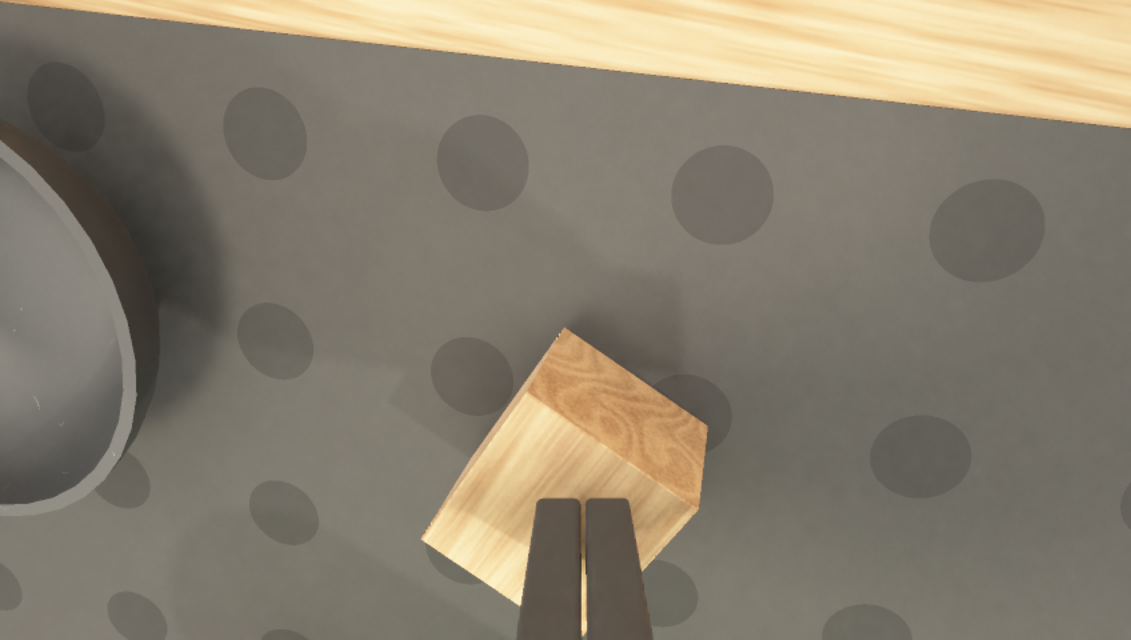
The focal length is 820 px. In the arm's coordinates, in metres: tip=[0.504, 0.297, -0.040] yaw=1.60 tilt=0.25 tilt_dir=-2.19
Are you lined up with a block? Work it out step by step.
Block: at (572, 455)
Where the gripper would land: (586, 525)
Error right in the image ≈ -0.003 m
Error up in the image ≈ 0.014 m
Image right, in the arm's axes = (cos(yaw), sin(yaw)) = (cos(1.60), sin(1.60)) = (-0.029, 1.000)
Image up, in the arm's axes = (-sin(yaw), cos(yaw)) = (-1.000, -0.029)
Move = error right * image right + error up * image up = -0.003 * (-0.029, 1.000) + 0.014 * (-1.000, -0.029) = (-0.014, -0.003) m
Goal = tip + move = (0.504, 0.297) + (-0.014, -0.003) = (0.490, 0.294) m
Length of the move = sqrt((-0.014)^2 + (-0.003)^2) = 0.014 m
Lined up (within 0.02 m)? 0.014 < 0.02, so yes
